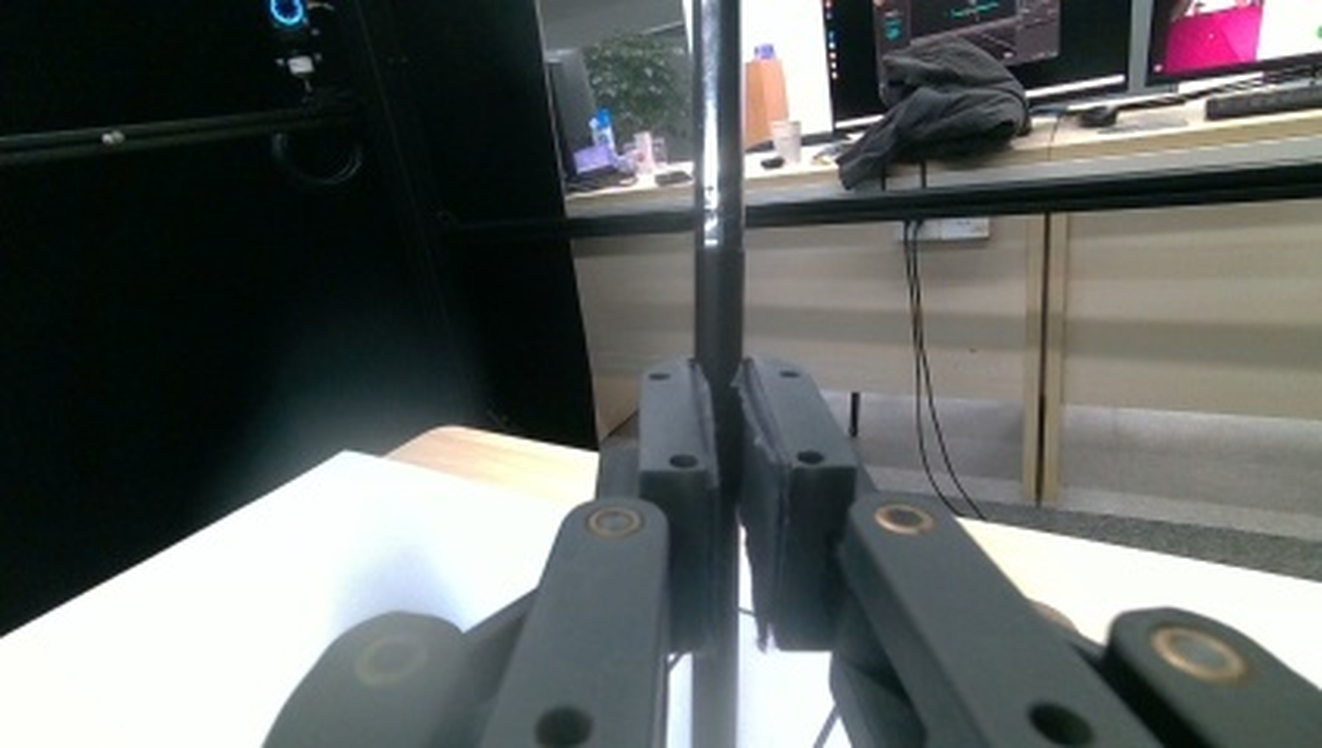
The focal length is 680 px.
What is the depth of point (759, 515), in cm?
8.5
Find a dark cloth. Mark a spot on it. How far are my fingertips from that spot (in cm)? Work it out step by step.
Where the fingertips would meet: pixel (713, 412), depth ~ 11.2 cm
Dark cloth: pixel (952, 95), depth ~ 113.3 cm
Forward = object depth - fingertip depth = 113.3 - 11.2 = 102.1 cm
Right of the fingertips ~ 48.3 cm
Down from the fingertips ~ -47.4 cm
Straight-line distance = sqrt(forward**2 + right**2 + down**2) = sqrt(102.1**2 + 48.3**2 + (-47.4)**2) = 122.5 cm
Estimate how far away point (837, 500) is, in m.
0.08
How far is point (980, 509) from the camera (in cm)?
145.4
